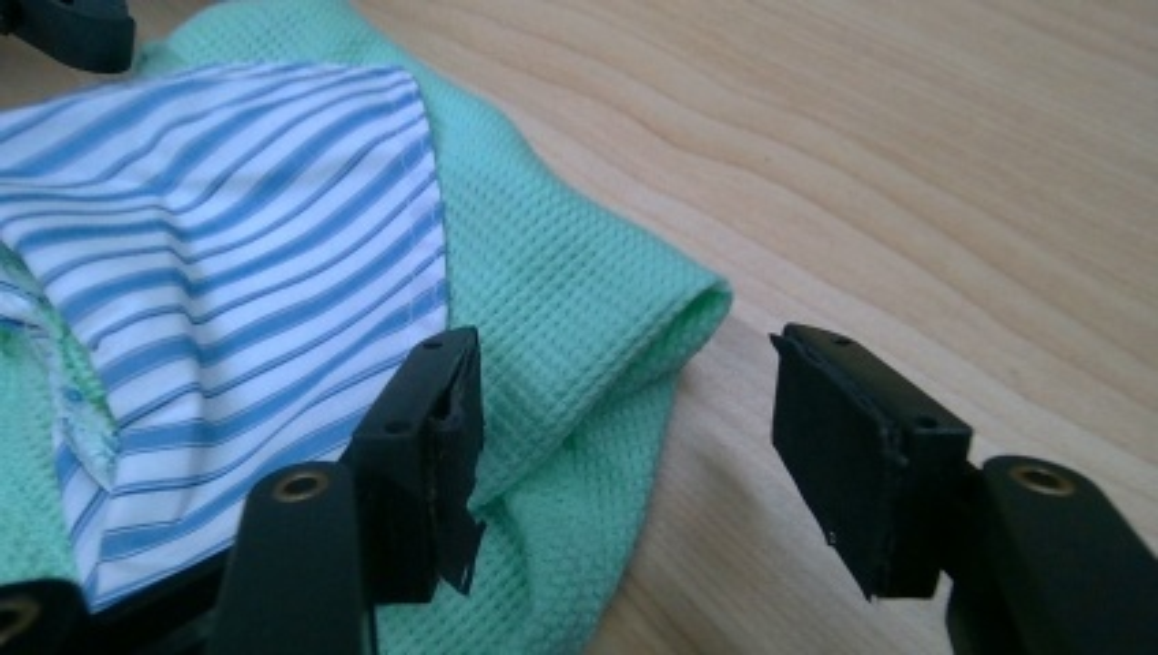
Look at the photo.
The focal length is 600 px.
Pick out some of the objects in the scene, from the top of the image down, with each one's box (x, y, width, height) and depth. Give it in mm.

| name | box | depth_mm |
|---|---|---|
| mint green waffle towel | [0, 0, 729, 652] | 113 |
| blue white striped cloth | [0, 66, 448, 543] | 129 |

